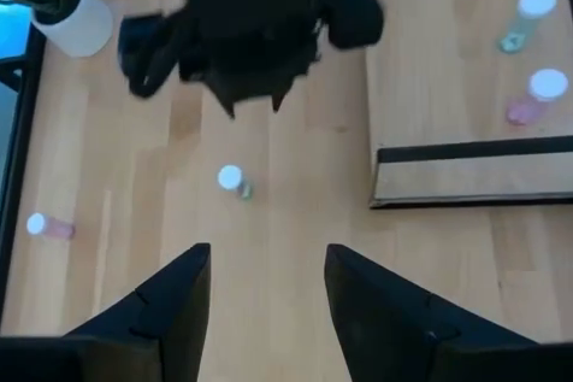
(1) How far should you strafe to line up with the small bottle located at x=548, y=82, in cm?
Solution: 25.4 to the right
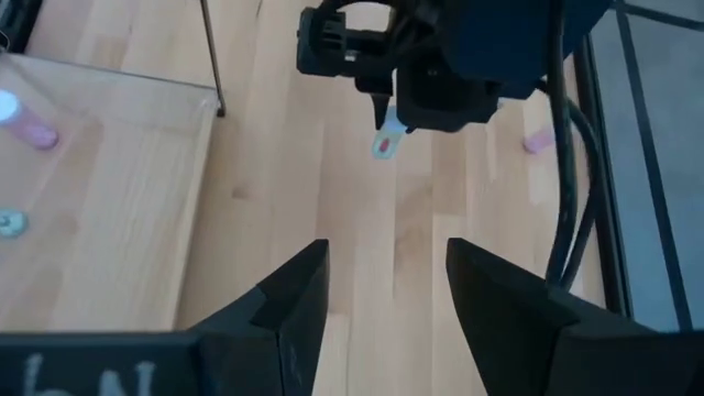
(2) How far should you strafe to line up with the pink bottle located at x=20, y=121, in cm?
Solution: 27.1 to the left
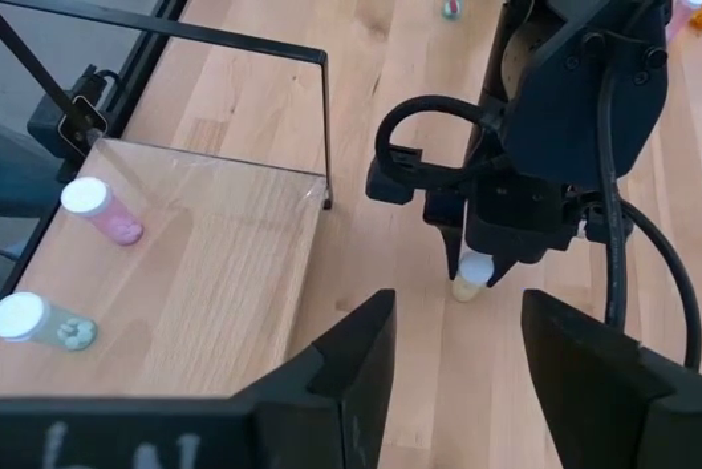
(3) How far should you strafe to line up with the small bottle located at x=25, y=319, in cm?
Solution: 22.9 to the left
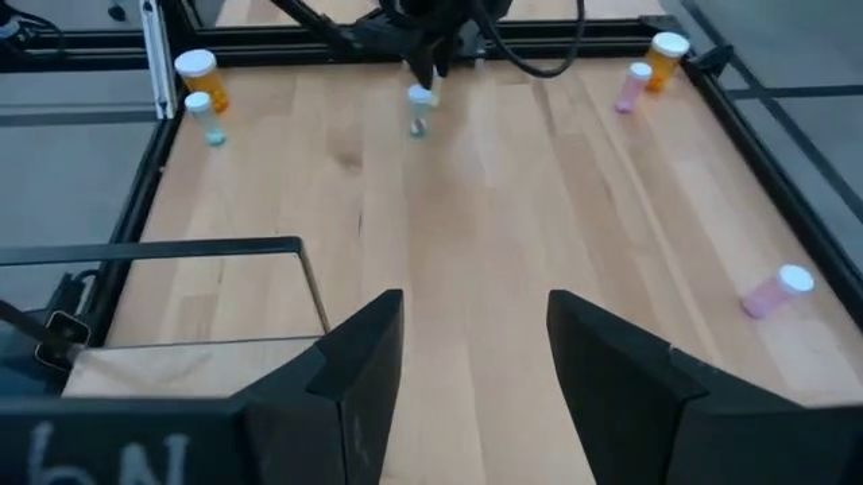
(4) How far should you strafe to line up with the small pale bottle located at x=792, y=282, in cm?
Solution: 30.4 to the right
